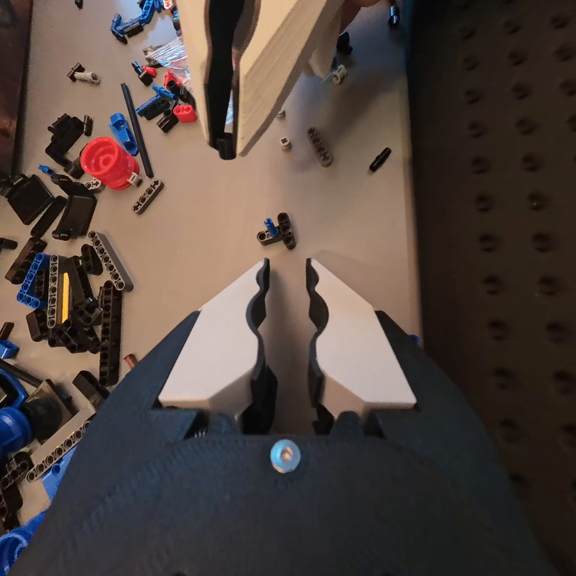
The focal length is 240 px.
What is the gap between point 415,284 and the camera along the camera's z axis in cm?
14.4

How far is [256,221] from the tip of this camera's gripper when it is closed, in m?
0.041

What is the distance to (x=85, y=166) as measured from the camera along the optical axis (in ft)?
0.572

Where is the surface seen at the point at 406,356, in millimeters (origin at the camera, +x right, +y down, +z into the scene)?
(37, 21, 75)

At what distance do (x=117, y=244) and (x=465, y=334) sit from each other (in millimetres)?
233

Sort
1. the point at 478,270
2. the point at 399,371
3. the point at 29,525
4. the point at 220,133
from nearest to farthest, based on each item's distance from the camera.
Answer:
the point at 399,371 < the point at 220,133 < the point at 478,270 < the point at 29,525

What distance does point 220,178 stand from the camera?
17.9 centimetres

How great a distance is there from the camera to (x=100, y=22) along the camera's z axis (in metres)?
0.227

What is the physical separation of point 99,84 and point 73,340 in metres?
0.223

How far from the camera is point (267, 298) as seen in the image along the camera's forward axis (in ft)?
0.517

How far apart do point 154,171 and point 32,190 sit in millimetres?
109

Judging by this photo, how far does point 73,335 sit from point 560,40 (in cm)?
34.8

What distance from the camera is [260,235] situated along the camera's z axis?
6.36 inches

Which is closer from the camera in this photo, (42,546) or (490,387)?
(42,546)

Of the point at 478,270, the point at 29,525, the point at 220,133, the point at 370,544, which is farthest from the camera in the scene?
the point at 29,525

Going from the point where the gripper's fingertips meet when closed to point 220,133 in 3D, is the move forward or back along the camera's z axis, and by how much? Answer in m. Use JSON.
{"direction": "back", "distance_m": 0.054}

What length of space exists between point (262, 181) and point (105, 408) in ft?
0.514

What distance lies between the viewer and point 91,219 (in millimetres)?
191

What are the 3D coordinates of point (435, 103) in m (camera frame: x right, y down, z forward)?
(0.088, -0.110, 0.143)

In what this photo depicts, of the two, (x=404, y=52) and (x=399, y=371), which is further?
(x=404, y=52)

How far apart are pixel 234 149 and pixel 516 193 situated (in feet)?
0.465

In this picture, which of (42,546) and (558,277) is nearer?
(42,546)

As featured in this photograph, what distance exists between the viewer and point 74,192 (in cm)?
18.9

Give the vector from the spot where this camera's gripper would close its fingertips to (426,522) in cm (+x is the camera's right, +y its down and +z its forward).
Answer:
(2.3, 5.5, -11.1)

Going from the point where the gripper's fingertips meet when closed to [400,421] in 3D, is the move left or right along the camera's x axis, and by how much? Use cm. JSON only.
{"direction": "right", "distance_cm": 2.7}

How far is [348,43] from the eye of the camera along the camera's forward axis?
0.174 metres

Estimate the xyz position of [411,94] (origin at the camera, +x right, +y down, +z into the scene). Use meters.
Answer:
(0.080, -0.126, 0.156)
